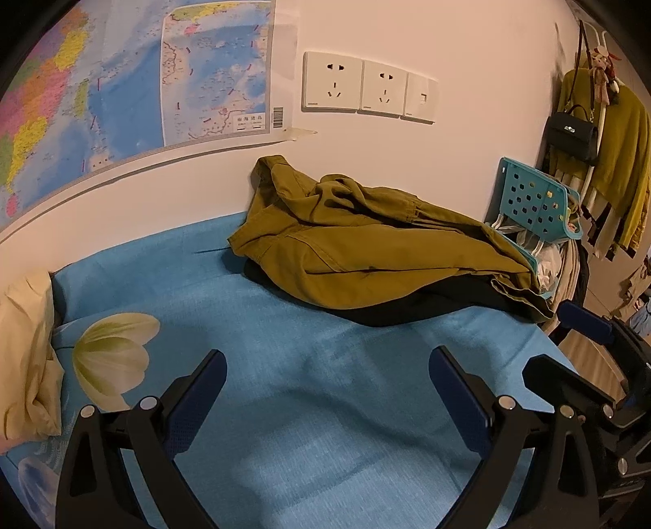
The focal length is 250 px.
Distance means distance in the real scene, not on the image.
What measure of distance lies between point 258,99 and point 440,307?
34.8cm

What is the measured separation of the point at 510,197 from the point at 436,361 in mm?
654

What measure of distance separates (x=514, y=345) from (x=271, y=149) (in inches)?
16.16

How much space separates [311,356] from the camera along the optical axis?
0.712 feet

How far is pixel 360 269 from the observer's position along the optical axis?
0.242m

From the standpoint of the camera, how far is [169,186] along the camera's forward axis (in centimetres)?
28.8

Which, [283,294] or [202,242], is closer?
[283,294]

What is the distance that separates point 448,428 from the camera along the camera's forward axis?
157 mm

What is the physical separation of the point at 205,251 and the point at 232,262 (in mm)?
59

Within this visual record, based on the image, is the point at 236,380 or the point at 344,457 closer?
the point at 344,457

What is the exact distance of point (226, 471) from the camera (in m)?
0.127

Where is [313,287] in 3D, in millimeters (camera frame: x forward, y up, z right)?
(235, -10, -11)

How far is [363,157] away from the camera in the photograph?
0.393 m

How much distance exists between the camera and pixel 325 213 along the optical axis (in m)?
0.254

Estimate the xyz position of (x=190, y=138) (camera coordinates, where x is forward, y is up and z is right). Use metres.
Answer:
(0.260, 0.183, -0.180)

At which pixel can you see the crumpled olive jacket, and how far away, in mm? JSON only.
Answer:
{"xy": [366, 256], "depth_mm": 240}

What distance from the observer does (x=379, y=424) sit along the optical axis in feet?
0.543

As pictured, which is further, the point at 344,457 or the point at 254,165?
the point at 254,165

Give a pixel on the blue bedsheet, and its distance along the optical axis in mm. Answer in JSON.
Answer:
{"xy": [285, 326], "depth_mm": 245}
